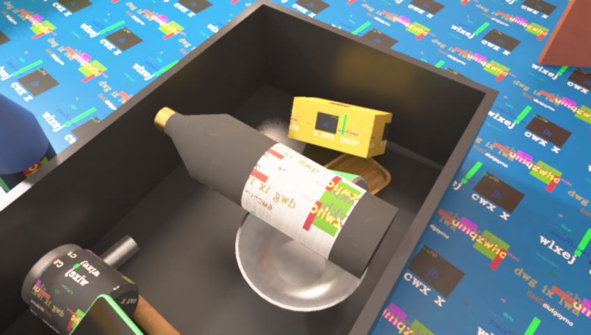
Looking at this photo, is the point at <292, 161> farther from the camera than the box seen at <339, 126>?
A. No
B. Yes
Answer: A
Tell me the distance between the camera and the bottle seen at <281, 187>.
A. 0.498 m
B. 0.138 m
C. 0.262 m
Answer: A
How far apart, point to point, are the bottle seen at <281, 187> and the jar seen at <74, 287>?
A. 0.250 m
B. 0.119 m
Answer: A
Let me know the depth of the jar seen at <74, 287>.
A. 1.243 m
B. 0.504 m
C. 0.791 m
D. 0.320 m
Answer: B
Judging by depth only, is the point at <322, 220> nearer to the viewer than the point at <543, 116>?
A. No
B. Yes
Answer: B
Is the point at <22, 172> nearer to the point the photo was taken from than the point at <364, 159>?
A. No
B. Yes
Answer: B
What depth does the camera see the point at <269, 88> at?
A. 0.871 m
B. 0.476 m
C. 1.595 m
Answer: A
